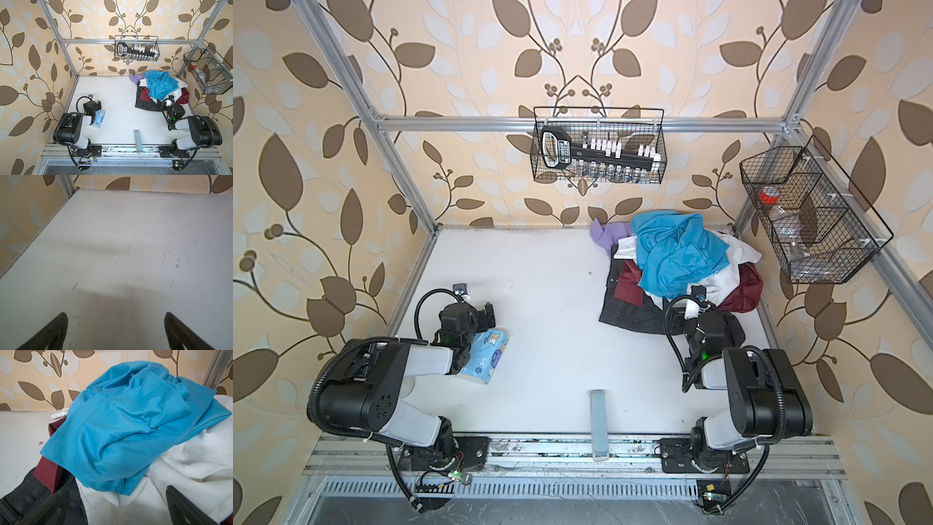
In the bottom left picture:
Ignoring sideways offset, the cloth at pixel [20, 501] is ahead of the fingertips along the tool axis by 4.7 cm.
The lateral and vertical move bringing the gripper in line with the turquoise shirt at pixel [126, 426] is 1.4 cm to the right and 3.9 cm up.
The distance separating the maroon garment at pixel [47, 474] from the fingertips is 14.9 cm.
